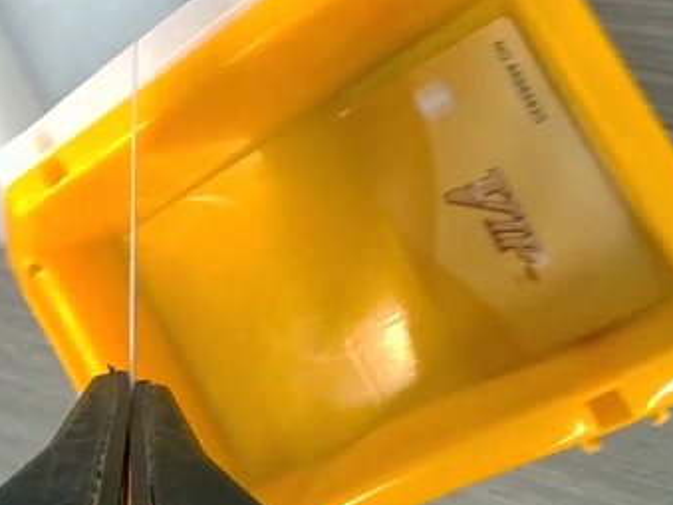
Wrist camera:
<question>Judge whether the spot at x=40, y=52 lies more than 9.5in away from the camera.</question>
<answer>Yes.</answer>
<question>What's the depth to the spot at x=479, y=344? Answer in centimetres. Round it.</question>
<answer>Depth: 26cm.</answer>
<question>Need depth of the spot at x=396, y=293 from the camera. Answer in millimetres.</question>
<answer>I'd say 276mm.</answer>
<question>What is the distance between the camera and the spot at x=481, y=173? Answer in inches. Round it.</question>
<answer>Its depth is about 10in.</answer>
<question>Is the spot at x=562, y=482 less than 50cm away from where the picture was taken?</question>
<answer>Yes.</answer>
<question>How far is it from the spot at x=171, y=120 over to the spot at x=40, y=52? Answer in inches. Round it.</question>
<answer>Around 4in.</answer>
